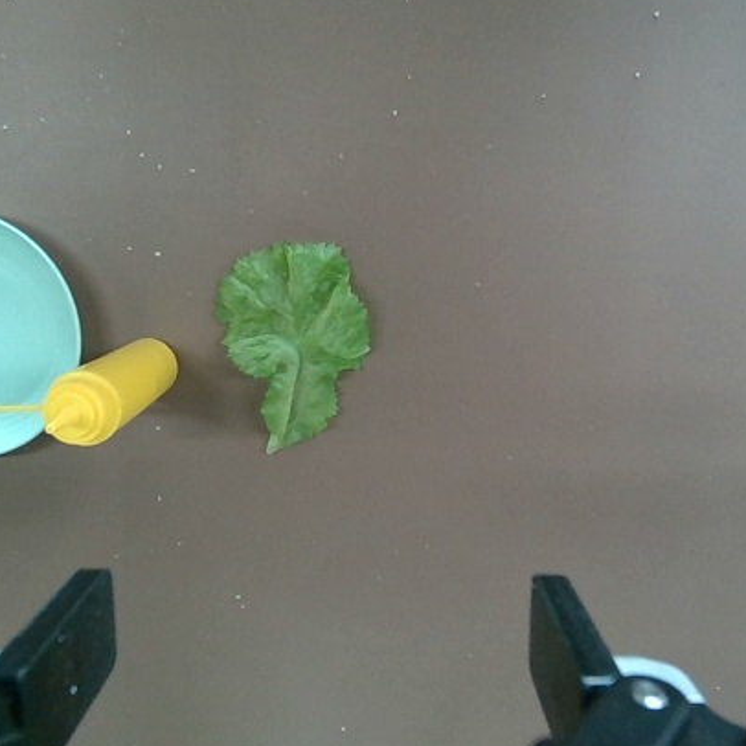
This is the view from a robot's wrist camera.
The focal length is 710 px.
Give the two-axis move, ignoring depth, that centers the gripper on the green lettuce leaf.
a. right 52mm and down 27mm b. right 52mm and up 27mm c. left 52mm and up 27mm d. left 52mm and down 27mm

c

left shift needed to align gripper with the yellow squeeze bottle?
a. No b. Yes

b

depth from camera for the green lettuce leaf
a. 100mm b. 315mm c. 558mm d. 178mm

c

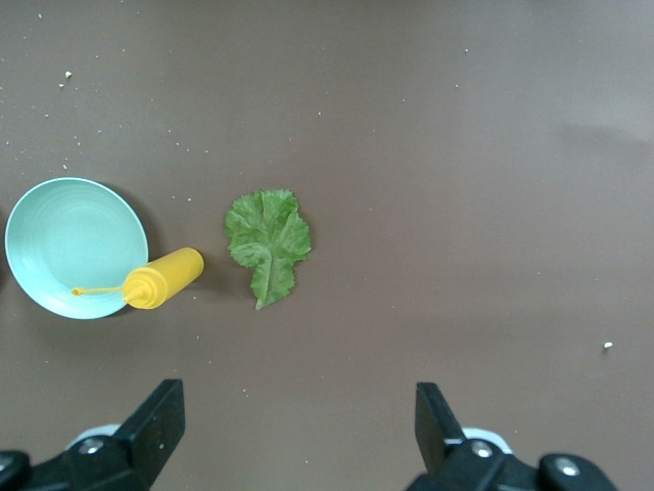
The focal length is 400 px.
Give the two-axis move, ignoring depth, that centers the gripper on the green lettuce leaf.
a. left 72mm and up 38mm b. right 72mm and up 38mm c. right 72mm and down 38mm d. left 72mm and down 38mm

a

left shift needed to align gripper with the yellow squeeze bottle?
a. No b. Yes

b

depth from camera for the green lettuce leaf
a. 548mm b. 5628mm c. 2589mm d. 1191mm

a

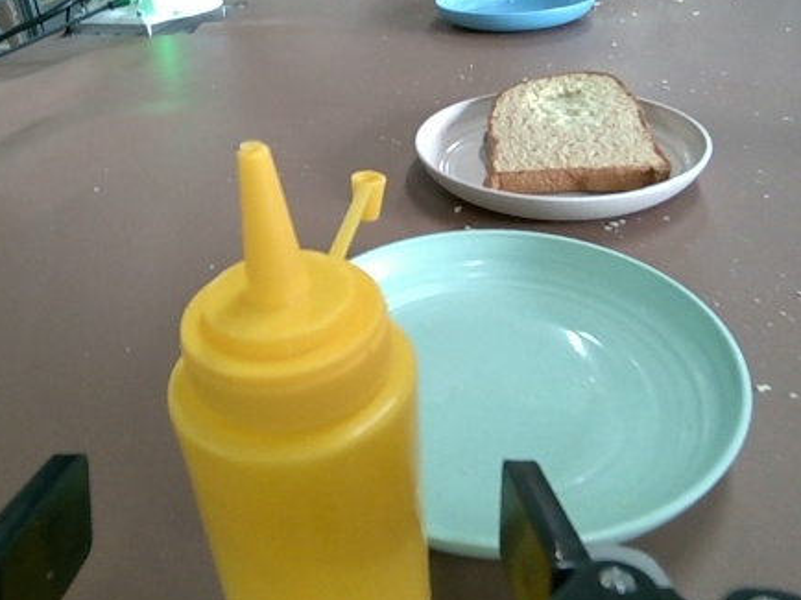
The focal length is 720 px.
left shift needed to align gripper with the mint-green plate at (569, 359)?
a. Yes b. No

b

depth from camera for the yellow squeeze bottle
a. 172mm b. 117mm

b

